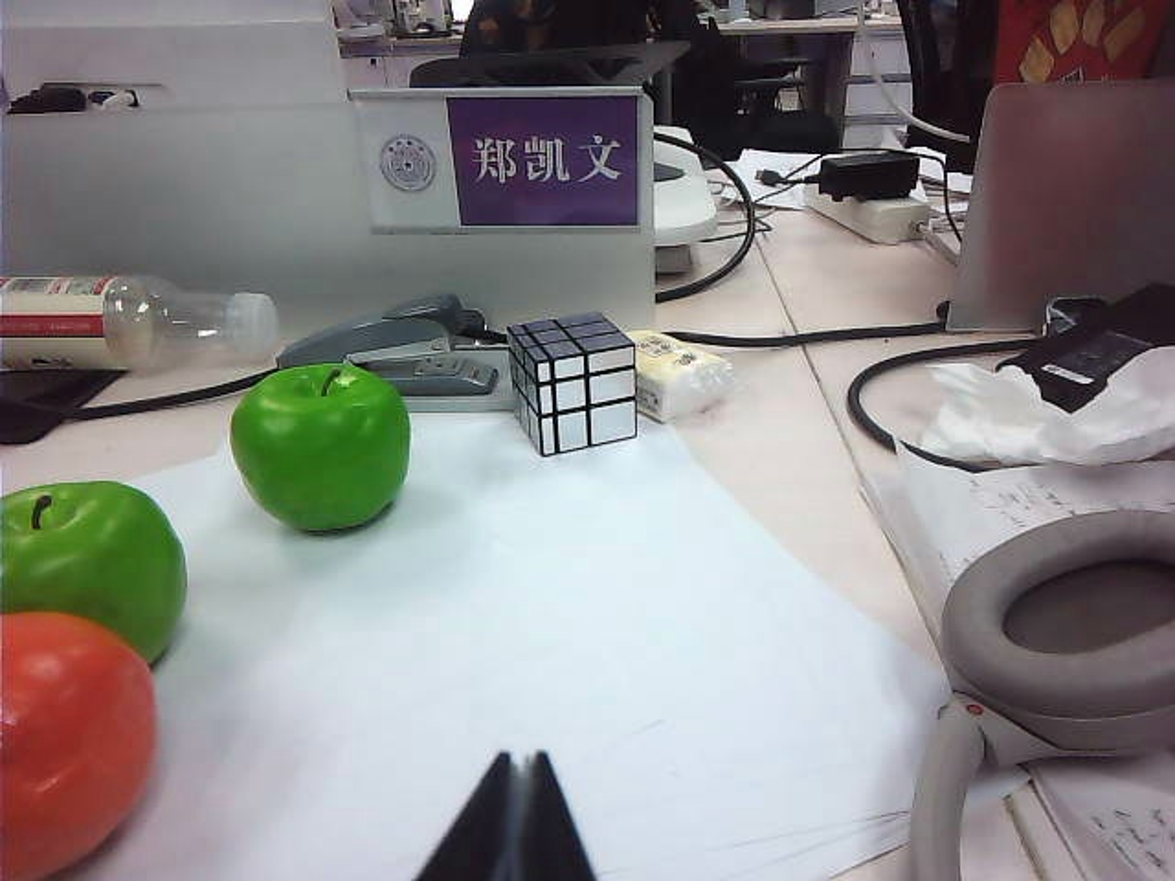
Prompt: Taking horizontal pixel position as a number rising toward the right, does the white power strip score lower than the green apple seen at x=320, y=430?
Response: No

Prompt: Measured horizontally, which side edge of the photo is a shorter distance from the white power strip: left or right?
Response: Right

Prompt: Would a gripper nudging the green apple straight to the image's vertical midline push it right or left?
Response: Right

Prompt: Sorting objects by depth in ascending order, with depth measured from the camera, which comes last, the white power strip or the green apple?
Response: The white power strip

